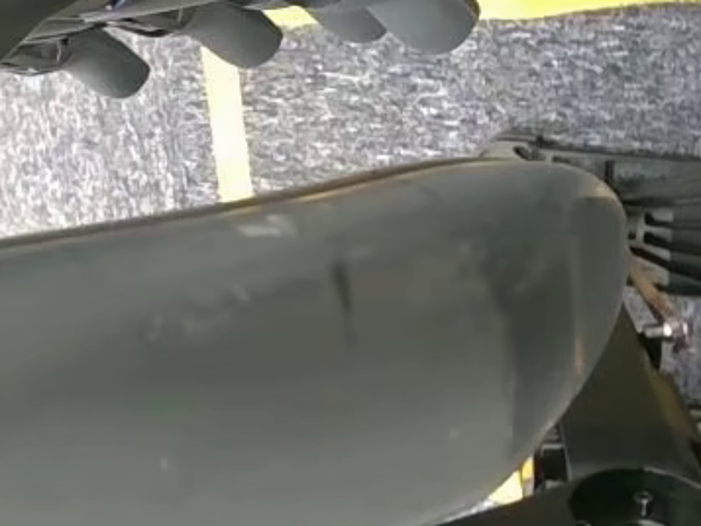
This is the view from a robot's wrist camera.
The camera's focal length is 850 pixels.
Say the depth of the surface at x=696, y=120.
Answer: 22.1 inches.
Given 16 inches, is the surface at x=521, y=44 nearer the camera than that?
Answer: No.
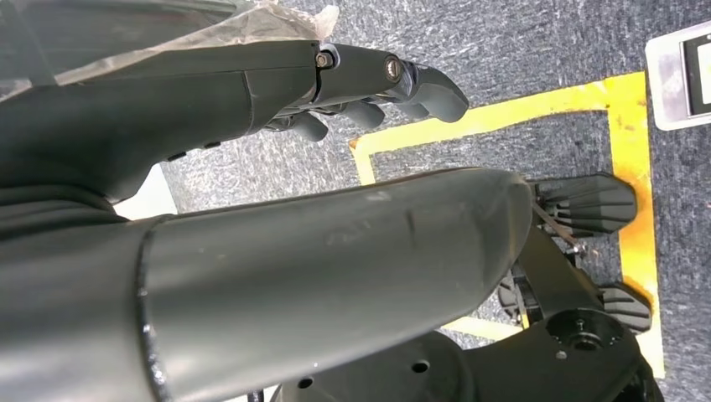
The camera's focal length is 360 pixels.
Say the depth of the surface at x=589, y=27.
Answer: 17.8 inches.
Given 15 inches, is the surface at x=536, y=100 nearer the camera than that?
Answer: No.
